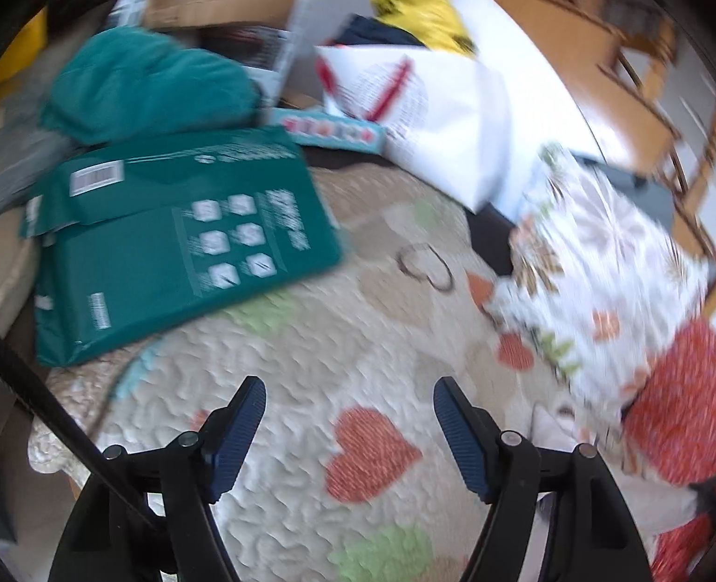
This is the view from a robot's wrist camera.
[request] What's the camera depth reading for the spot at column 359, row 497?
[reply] Roughly 0.184 metres
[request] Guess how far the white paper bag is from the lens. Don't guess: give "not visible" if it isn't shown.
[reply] Roughly 0.445 metres
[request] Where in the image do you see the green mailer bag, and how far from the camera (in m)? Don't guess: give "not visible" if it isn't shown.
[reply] column 167, row 238, 0.210 metres
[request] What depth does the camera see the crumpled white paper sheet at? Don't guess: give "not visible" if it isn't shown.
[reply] not visible
